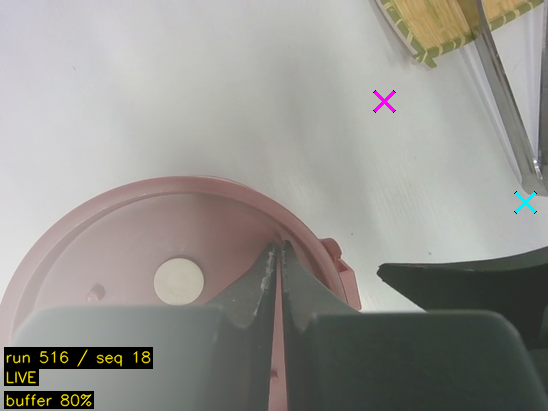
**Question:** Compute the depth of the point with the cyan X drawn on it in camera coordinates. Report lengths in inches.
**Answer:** Looks like 13.9 in.

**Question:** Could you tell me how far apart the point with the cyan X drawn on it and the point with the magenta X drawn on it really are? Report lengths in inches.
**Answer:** About 7.6 in, straight-line.

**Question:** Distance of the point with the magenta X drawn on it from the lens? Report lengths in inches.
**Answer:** About 12.4 in from the camera.

